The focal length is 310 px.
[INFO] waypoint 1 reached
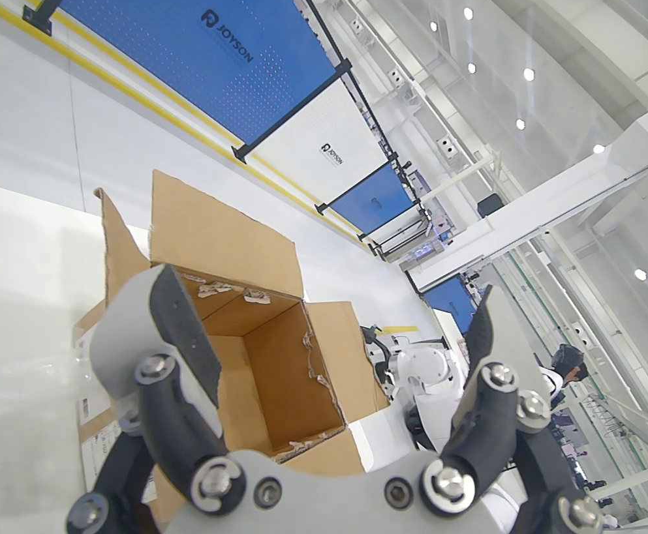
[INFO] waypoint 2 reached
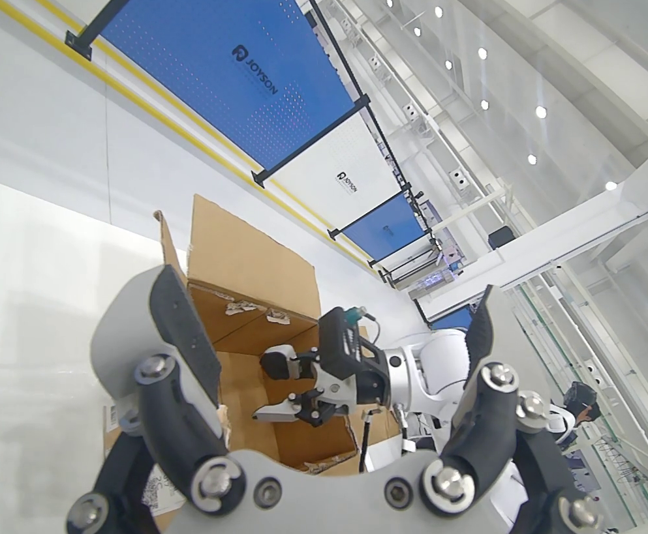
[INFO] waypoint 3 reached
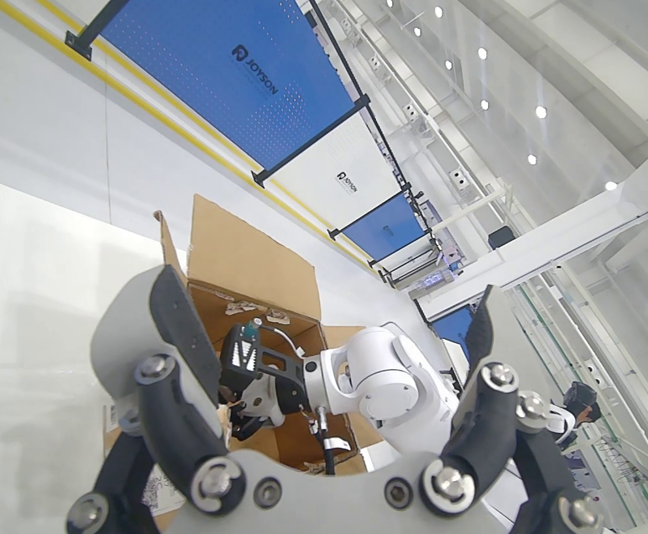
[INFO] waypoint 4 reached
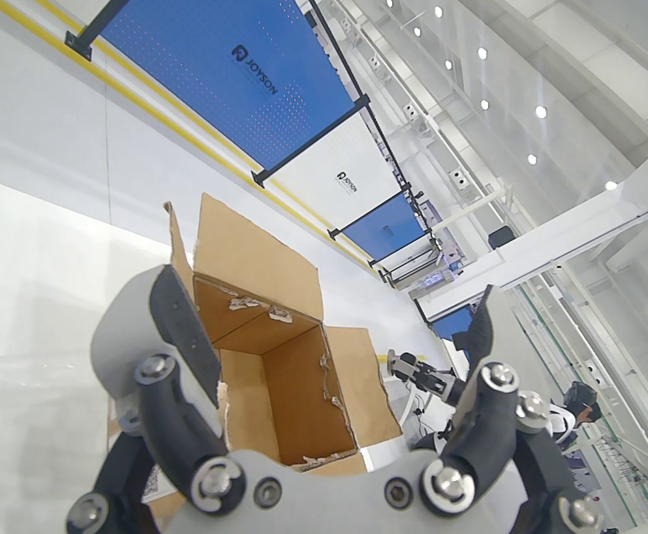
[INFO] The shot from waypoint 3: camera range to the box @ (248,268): 46 cm
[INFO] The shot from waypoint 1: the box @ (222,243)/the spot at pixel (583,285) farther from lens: the spot at pixel (583,285)
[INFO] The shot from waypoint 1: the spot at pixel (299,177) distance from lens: 330 cm
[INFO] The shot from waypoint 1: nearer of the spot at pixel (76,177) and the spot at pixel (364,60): the spot at pixel (76,177)
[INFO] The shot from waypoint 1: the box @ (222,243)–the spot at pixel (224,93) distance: 224 cm
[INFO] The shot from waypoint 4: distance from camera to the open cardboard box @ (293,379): 58 cm
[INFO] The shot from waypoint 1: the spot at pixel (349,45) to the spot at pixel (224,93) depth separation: 380 cm
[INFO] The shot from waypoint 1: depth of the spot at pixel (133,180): 150 cm
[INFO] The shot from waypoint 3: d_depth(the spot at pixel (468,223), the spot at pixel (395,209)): 247 cm
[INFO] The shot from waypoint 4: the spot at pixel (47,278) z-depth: 39 cm
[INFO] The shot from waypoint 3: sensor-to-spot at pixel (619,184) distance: 500 cm
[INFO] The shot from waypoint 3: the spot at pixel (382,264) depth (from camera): 547 cm
